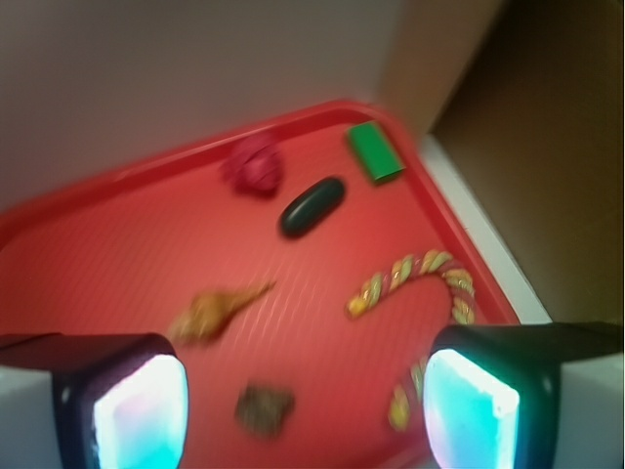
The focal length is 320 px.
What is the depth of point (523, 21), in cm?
19.6
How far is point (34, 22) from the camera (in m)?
0.164
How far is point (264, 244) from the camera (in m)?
0.277
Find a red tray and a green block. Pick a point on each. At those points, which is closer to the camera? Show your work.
Red tray: pixel (109, 254), depth ≈ 26.8 cm
Green block: pixel (374, 150), depth ≈ 29.9 cm
Depths: 26.8 < 29.9
Closer to the camera: red tray
